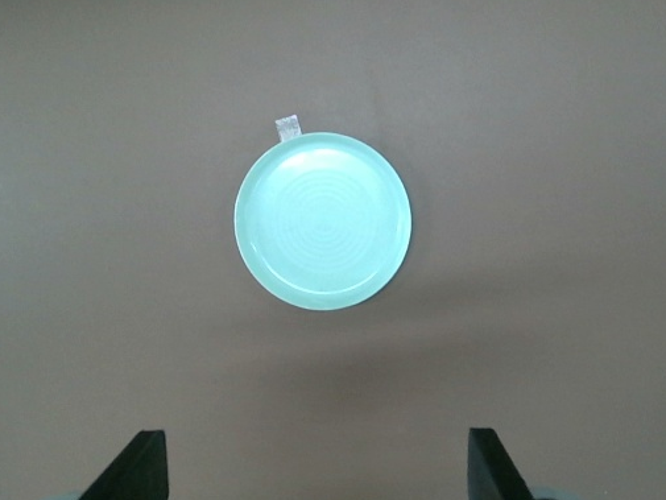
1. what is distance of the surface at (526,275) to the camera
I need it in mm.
It's 533 mm away.
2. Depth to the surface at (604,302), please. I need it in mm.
Maybe 528 mm.
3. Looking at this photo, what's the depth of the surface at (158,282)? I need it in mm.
About 571 mm from the camera.
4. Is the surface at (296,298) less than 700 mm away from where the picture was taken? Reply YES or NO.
YES.
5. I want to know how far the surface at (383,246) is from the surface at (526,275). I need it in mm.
Estimated: 155 mm.
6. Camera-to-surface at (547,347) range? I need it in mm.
About 539 mm.
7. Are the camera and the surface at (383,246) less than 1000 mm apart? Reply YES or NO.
YES.
